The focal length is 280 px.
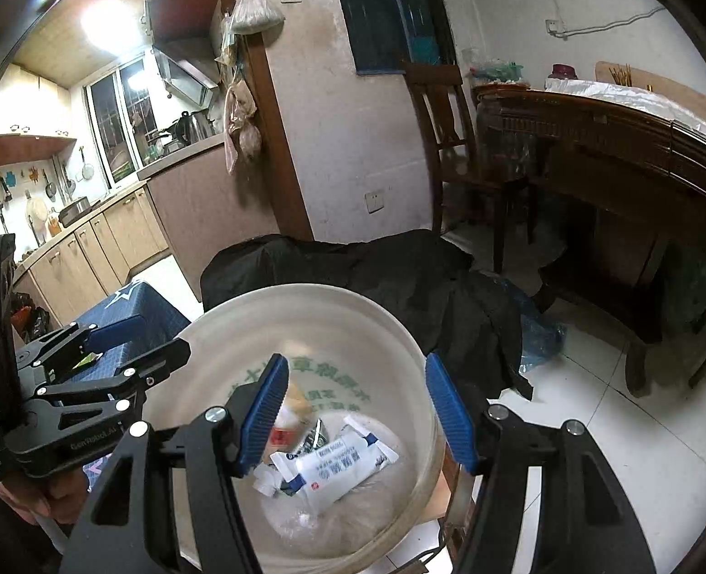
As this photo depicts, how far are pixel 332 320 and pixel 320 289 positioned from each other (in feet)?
0.113

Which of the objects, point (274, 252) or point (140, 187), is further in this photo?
point (140, 187)

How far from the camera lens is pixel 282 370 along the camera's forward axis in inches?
4.38

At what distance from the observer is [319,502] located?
23.0 centimetres

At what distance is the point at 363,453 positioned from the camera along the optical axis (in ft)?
0.937

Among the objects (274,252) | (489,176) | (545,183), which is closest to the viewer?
(545,183)

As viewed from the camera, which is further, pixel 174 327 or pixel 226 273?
pixel 226 273

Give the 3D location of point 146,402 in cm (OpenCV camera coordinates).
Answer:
(-17.9, 9.9, 17.7)

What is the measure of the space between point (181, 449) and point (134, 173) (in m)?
3.305

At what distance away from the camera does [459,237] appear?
54.64 inches

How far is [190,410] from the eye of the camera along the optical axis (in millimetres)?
231

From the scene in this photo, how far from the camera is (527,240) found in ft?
3.925

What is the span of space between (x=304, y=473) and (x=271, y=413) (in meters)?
0.226

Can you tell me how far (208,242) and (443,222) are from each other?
1.166 meters

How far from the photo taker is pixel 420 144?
3.842 ft

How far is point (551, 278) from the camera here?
2.433 ft

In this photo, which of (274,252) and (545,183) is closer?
(545,183)

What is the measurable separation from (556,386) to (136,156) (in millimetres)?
3646

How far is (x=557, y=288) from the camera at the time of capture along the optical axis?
70.5cm

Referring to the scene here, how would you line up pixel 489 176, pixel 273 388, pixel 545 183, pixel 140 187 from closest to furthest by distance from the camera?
pixel 273 388 < pixel 545 183 < pixel 489 176 < pixel 140 187

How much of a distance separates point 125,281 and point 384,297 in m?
2.425

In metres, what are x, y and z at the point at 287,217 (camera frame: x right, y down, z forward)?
(-0.272, -0.286, 1.115)

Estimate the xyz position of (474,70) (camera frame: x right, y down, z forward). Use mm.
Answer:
(638, -1151, 1040)
